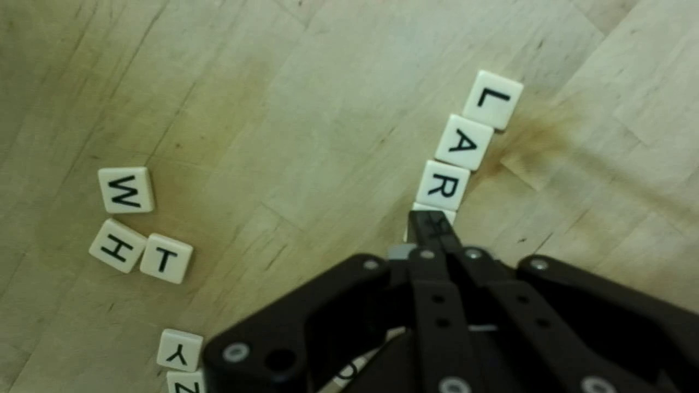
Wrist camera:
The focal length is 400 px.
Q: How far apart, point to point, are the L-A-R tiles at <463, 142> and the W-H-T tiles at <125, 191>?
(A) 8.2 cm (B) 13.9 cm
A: (B) 13.9 cm
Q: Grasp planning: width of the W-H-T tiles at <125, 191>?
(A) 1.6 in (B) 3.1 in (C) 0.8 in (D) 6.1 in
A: (C) 0.8 in
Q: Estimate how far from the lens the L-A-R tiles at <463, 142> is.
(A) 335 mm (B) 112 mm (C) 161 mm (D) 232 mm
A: (C) 161 mm
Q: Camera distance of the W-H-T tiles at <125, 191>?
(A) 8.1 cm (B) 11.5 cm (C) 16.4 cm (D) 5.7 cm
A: (C) 16.4 cm
